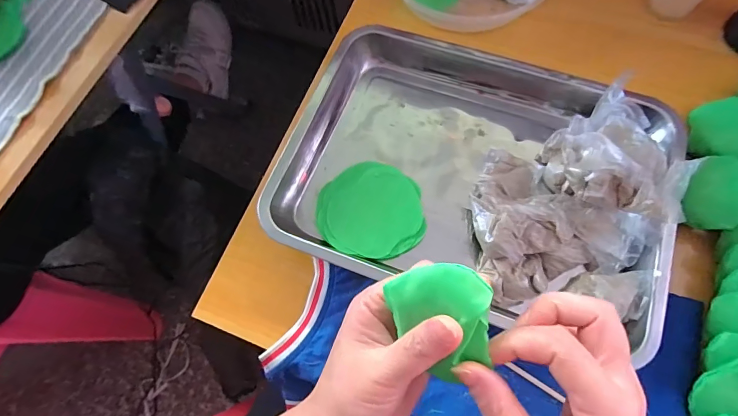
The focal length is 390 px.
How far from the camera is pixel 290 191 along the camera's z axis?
1.271ft

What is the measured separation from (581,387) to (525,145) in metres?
0.294

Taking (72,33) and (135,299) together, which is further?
(135,299)

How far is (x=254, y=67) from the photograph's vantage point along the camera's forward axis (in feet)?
3.406

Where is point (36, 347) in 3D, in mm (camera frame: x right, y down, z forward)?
(-785, 330, 926)

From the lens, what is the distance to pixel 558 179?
0.376 m

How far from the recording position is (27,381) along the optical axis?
2.951ft

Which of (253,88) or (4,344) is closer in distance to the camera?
(4,344)

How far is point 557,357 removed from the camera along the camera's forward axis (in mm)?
173

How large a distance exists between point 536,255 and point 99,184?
64.2 cm

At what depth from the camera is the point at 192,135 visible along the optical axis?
0.963 m

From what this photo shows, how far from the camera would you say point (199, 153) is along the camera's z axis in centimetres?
99.4

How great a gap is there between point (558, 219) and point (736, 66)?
0.340 metres

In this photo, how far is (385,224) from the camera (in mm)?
382

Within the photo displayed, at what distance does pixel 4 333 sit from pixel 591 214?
78.5 centimetres

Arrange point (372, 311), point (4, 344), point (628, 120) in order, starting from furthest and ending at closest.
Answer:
1. point (4, 344)
2. point (628, 120)
3. point (372, 311)

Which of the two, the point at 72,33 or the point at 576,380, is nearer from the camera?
the point at 576,380

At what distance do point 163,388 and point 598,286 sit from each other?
2.821 ft

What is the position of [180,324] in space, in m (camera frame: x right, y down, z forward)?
(-0.412, 0.255, 0.855)

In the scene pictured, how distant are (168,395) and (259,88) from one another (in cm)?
76.0

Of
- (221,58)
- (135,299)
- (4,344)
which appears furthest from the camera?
(221,58)

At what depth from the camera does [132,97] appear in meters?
0.700

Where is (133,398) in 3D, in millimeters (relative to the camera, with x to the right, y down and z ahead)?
(-512, 415, 850)
